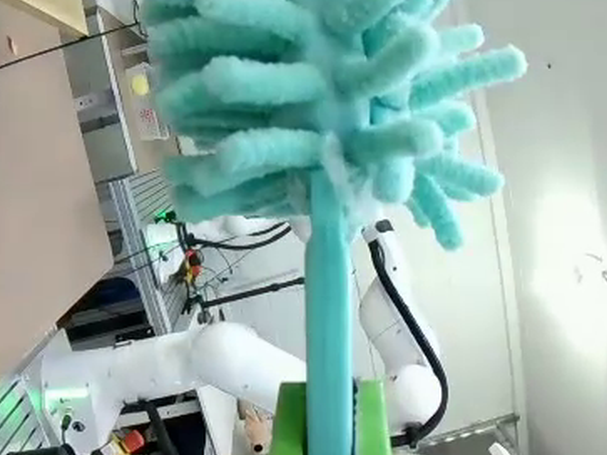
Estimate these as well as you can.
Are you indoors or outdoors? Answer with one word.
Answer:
Indoors
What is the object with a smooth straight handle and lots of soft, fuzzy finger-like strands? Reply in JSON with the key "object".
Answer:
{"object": "duster"}
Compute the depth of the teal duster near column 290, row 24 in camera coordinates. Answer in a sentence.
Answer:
From the viewpoint of this photo, the teal duster near column 290, row 24 is 0.1 meters away.
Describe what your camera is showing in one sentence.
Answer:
A fluffy teal duster is held upright in green gripper fingers, with white robot arms, a tan table and pale walls in the background.
